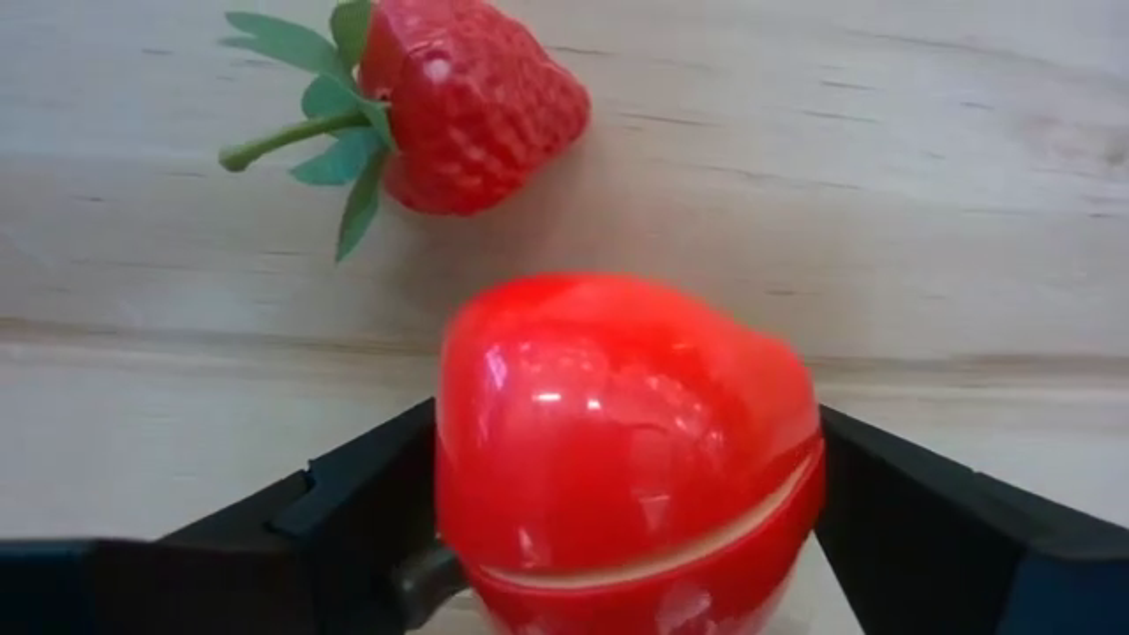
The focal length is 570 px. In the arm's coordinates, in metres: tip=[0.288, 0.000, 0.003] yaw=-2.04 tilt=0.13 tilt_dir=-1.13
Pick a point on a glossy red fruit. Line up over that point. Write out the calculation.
Glossy red fruit: at (628, 475)
Going straight down, the gripper lands at: (621, 423)
Offset right in the image: about -0.006 m
Offset up in the image: about 0.010 m (measured in the arm's xy plane; from this camera angle, the point appears below the landing spot)
Image right, in the arm's axes = (cos(yaw), sin(yaw)) = (cos(-2.04), sin(-2.04)) = (-0.452, -0.892)
Image up, in the arm's axes = (-sin(yaw), cos(yaw)) = (0.892, -0.452)
Move = offset right * image right + offset up * image up = -0.006 * (-0.452, -0.892) + 0.010 * (0.892, -0.452) = (0.012, 0.001) m
Target = tip + move = (0.288, 0.000) + (0.012, 0.001) = (0.300, 0.001) m
Distance to move = sqrt(0.012^2 + 0.001^2) = 0.012 m
Lined up to begin with (within 0.02 m)? 0.012 < 0.02, so yes
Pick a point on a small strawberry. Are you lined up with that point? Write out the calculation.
Small strawberry: at (456, 112)
Going straight down, the gripper lands at: (621, 423)
Offset right in the image: about -0.026 m
Offset up in the image: about 0.054 m
Image right, in the arm's axes = (cos(yaw), sin(yaw)) = (cos(-2.04), sin(-2.04)) = (-0.452, -0.892)
Image up, in the arm's axes = (-sin(yaw), cos(yaw)) = (0.892, -0.452)
Move = offset right * image right + offset up * image up = -0.026 * (-0.452, -0.892) + 0.054 * (0.892, -0.452) = (0.060, -0.001) m
Target = tip + move = (0.288, 0.000) + (0.060, -0.001) = (0.348, -0.001) m
Distance to move = sqrt(0.060^2 + (-0.001)^2) = 0.060 m
Lined up (within 0.02 m)? 0.060 >= 0.02, so no
